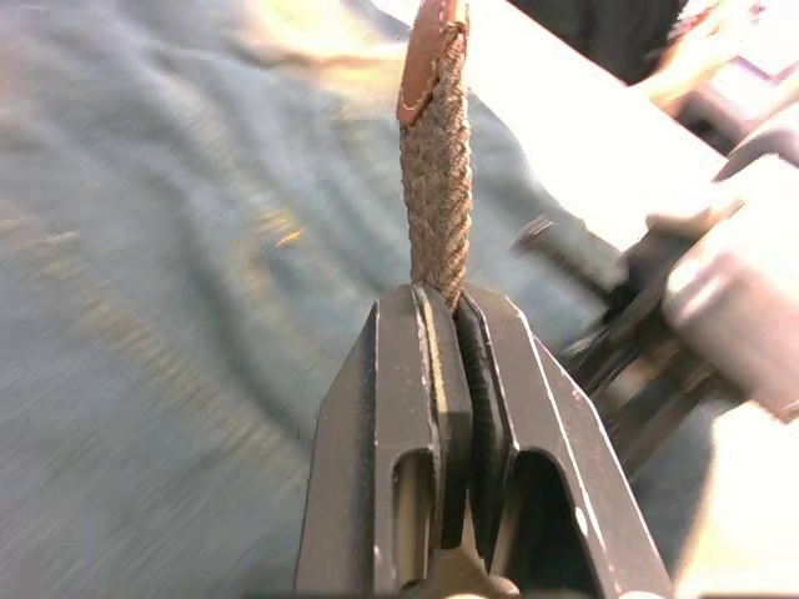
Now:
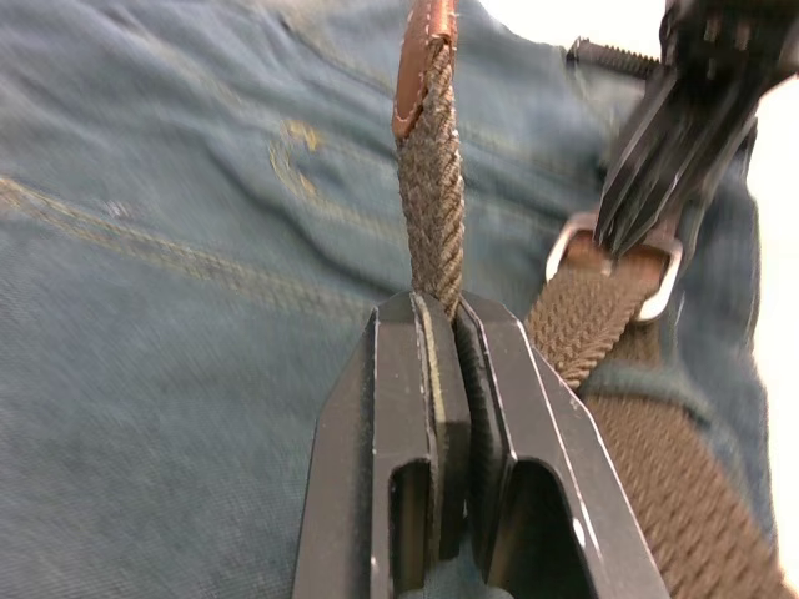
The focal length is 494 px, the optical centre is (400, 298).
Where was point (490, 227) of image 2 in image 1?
hidden
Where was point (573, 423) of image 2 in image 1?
on the gripper
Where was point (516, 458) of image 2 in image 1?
on the gripper
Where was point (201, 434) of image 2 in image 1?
[167, 459]
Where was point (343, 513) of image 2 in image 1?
on the gripper
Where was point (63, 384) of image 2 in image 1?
[68, 371]
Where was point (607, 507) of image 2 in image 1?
on the gripper
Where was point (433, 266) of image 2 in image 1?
on the gripper
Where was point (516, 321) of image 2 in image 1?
on the gripper
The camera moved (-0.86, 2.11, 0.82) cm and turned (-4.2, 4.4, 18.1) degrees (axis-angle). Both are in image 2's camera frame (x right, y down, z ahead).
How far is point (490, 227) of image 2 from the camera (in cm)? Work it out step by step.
Same point in image 1: hidden, so can't triangulate
Depth: about 22.2 cm
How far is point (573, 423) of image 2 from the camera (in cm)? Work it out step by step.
Same point in image 1: it moves with the camera, so can't triangulate
Depth: about 6.0 cm
